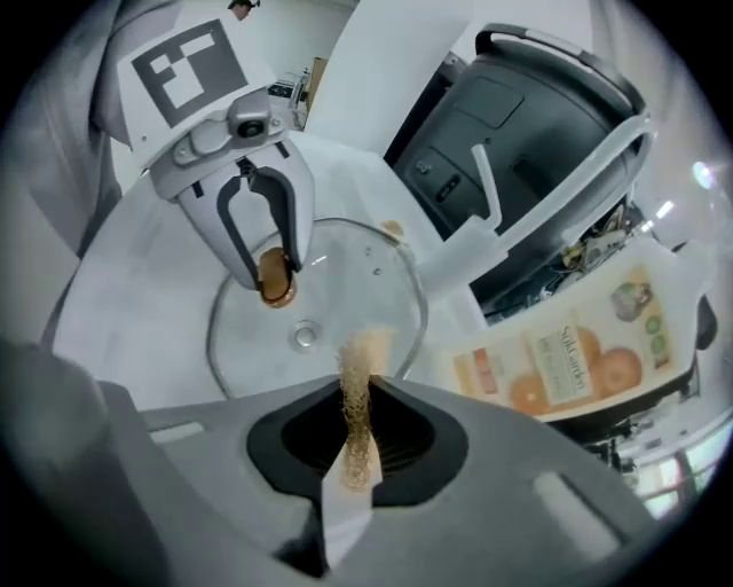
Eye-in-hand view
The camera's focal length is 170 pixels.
- Tell me how far into the scene the knob seen at x=273, y=281 sits, measured from the camera. In mm, please. No need to be exact. Format: JSON
- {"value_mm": 145}
- Tell me how far into the scene the lid seen at x=345, y=288 sits, measured from the camera. In mm, please. No need to be exact. Format: JSON
- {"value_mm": 318}
- Tell me how far into the scene the spot at pixel x=268, y=359 sits, measured from the camera. In mm, please. No need to be exact. Format: JSON
- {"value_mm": 244}
- Tell me how far into the scene the spot at pixel x=223, y=317 sits, measured from the camera. In mm, please. No need to be exact. Format: JSON
- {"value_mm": 228}
- Tell me how far into the scene the spot at pixel x=488, y=264 sits, measured from the camera. In mm, please. No need to be exact. Format: JSON
- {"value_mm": 145}
